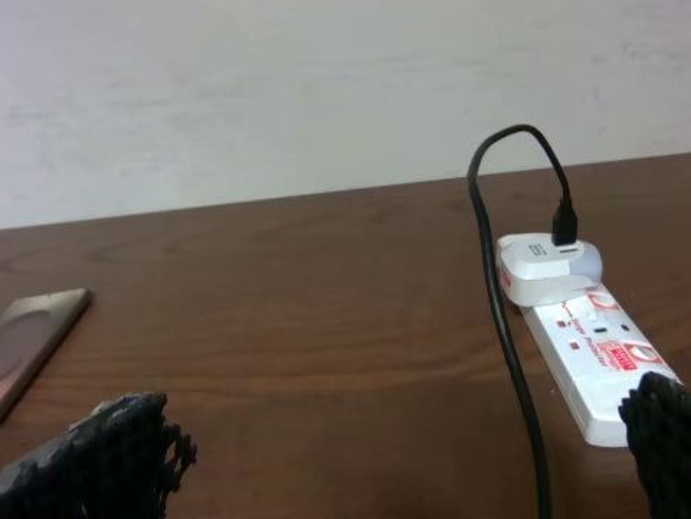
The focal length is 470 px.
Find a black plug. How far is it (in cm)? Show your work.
Position in the image: (565, 216)
Edges: (565, 199), (565, 244)
Size in the image = 244 - 199 = 45 px
Real size ≈ 3.3 cm
Distance from the camera = focal length × real size / size in the image = 470 × 3.3 / 45 = 34.5 cm
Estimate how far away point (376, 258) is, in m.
0.468
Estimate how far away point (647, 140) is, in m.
0.601
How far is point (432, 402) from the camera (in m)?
0.307
